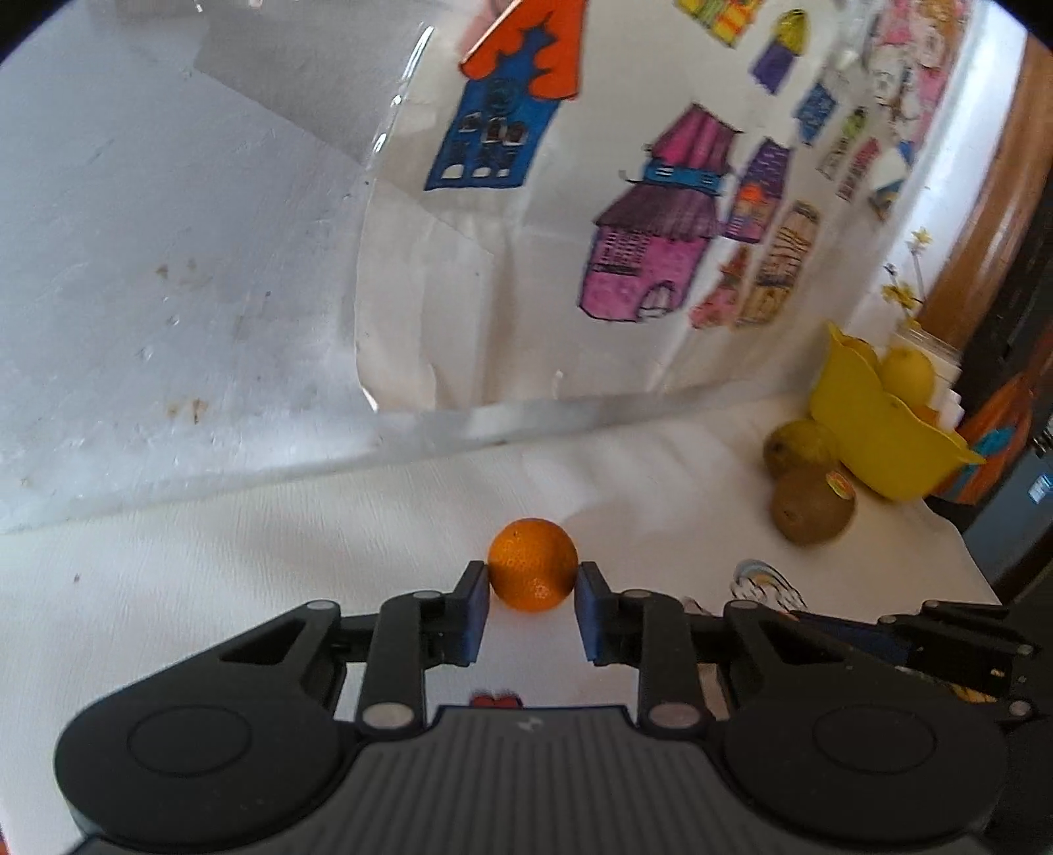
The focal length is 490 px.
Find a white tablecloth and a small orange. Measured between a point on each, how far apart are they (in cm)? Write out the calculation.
White tablecloth: pixel (263, 559), depth ≈ 14.6 cm
Small orange: pixel (533, 575), depth ≈ 14.5 cm
Difference across the image ≈ 9.2 cm
Depth difference = 14.6 − 14.5 = 0.1 cm
Distance = √(difference across the image² + depth difference²) = √(9.2² + 0.1²) = 9.2 cm
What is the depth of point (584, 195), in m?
0.164
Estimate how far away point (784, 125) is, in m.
0.182
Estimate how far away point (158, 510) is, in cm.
13.7
